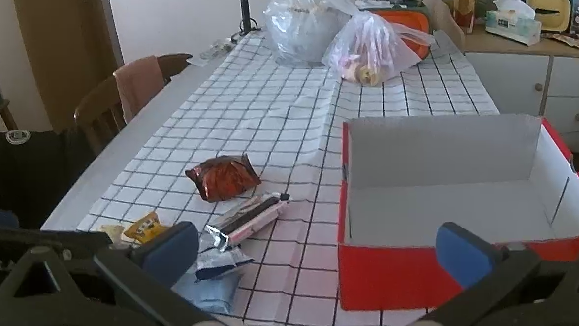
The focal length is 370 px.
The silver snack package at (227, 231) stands 3.2 centimetres high.
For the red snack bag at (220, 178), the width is 8.2 centimetres.
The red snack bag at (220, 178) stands 5.2 centimetres high.
